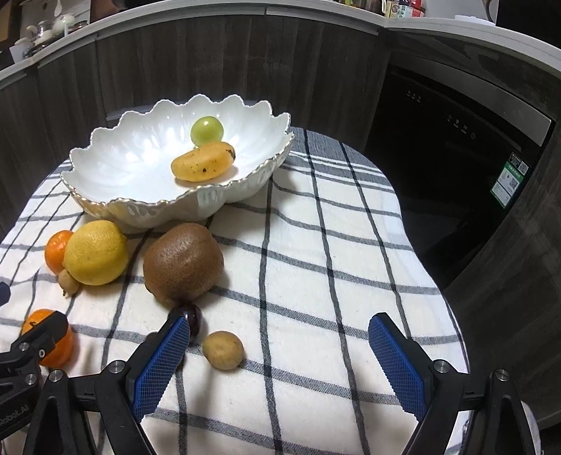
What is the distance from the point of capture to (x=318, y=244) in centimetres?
23.3

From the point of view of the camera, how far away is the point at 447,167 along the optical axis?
414mm

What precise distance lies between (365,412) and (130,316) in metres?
0.189

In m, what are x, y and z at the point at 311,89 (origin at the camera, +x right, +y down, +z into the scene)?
(0.103, -0.462, 0.719)

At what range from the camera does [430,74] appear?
16.35 inches

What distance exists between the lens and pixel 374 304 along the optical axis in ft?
0.617

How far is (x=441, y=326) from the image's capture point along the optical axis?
0.571ft

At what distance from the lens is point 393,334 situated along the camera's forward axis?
0.085 m

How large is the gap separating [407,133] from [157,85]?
2.615ft

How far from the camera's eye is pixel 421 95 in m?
0.468

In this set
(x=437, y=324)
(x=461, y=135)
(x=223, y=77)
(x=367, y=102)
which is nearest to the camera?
(x=437, y=324)

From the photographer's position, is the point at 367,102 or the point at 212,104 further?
the point at 367,102

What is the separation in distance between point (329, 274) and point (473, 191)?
0.356 metres

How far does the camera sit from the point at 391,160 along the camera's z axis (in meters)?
0.656

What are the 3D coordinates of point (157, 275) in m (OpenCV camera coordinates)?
(-0.083, 0.032, 0.149)

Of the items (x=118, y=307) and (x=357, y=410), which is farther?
(x=118, y=307)

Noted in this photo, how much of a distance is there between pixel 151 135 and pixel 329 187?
282mm

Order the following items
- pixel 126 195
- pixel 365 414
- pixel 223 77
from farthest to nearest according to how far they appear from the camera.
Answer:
pixel 223 77, pixel 126 195, pixel 365 414

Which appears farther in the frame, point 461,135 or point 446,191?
point 446,191

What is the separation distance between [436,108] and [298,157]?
1.223ft

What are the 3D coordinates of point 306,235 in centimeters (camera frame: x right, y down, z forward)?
(2.6, 0.8, 24.0)

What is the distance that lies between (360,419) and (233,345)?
0.101 meters

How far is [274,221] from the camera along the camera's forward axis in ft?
0.821
